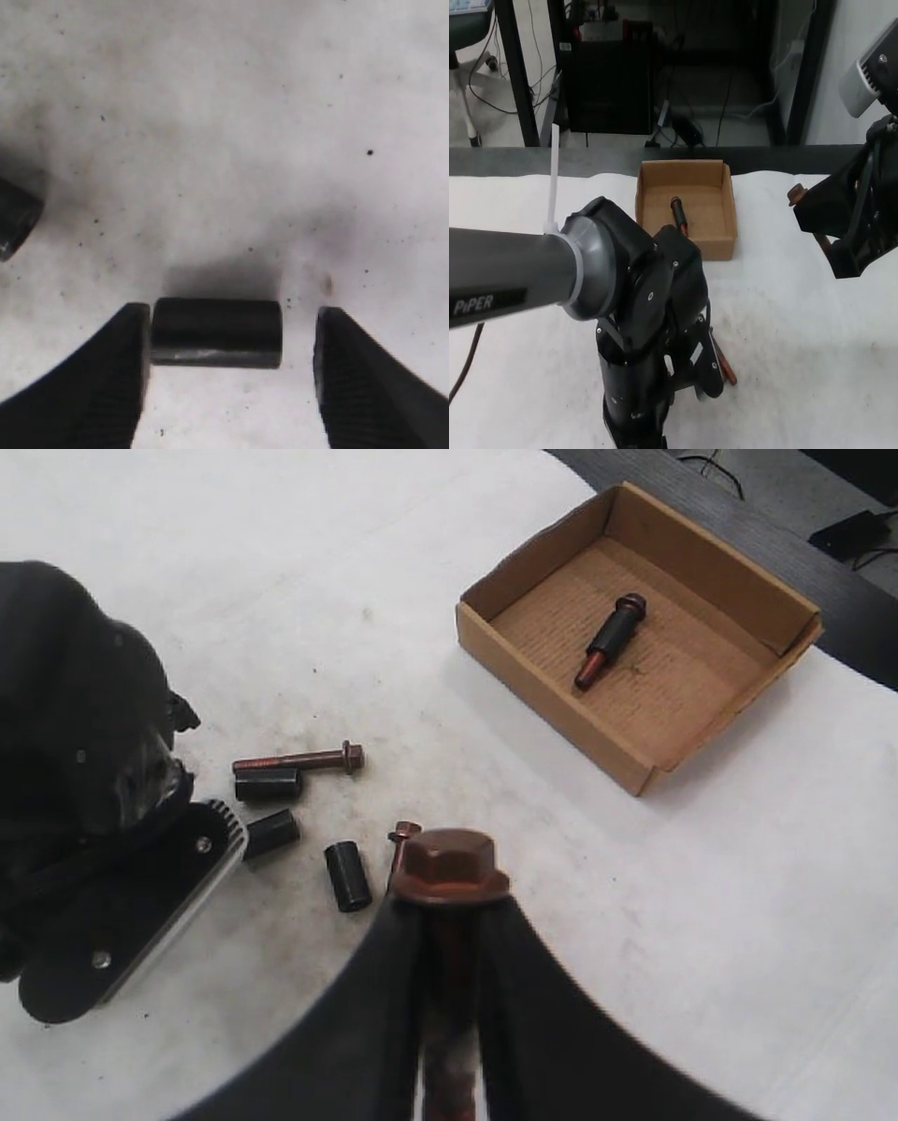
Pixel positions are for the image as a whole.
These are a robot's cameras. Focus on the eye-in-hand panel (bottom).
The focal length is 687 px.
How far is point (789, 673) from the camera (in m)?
0.44
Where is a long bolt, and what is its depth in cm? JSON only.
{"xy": [300, 759], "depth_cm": 39.4}
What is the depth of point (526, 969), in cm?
9.0
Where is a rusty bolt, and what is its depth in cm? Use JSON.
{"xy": [445, 868], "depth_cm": 10.9}
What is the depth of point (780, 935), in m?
0.36
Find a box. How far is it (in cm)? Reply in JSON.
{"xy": [548, 709], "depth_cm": 40.6}
